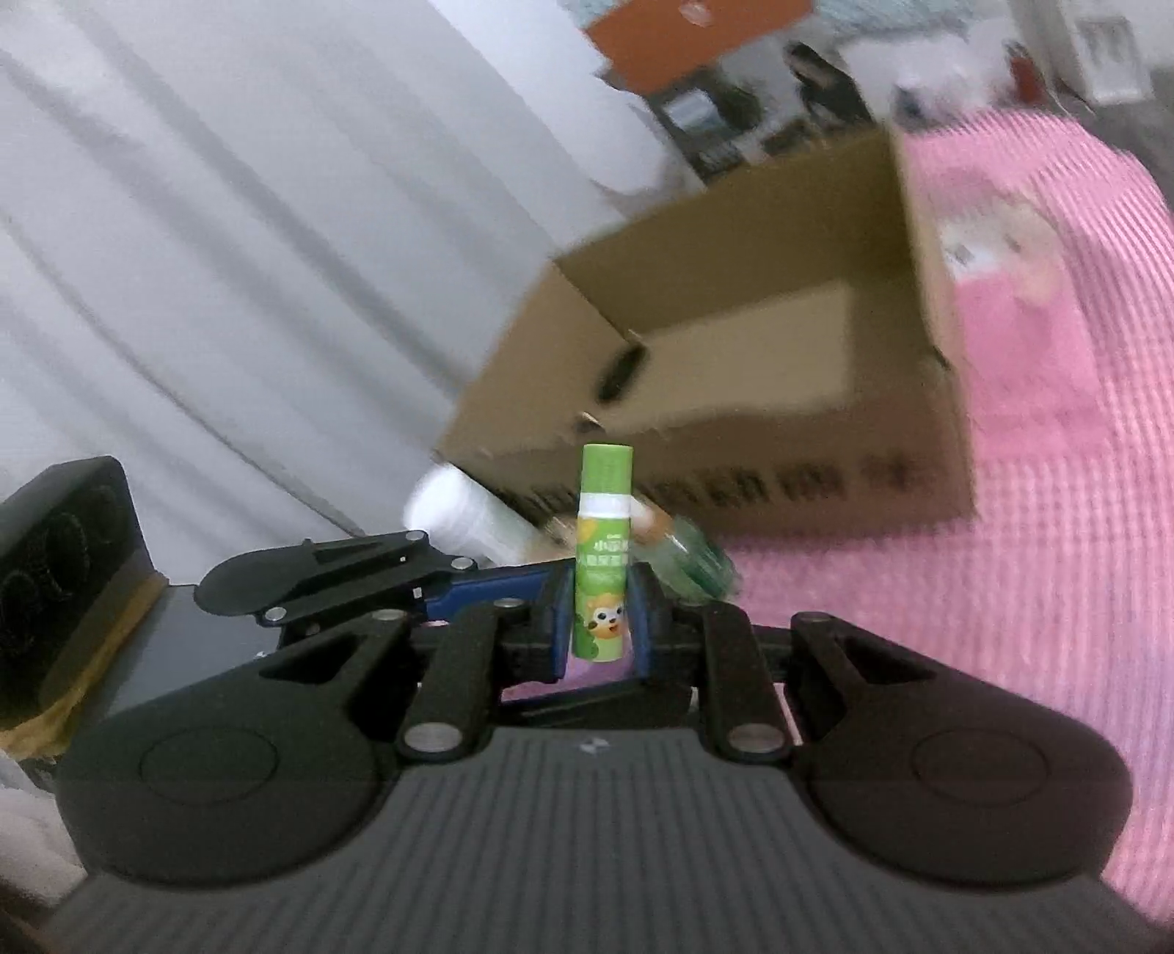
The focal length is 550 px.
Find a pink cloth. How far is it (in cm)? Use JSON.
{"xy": [1064, 588], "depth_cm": 16.3}
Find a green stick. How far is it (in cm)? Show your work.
Pixel: (603, 566)
Endpoints: (599, 662), (607, 444)
Span in pixels = √((607 - 599)² + (662 - 444)²) = 218 px
Real span ≈ 4.9 cm
Distance from the camera = focal length × real span / span in pixels = 550 × 4.9 / 218 = 12.4 cm
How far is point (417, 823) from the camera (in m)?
0.042
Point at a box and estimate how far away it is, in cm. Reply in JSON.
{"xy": [770, 412], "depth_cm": 19.1}
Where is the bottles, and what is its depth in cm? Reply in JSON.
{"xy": [682, 558], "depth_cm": 26.0}
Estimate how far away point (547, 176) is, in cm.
138.6
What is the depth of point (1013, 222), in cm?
28.1
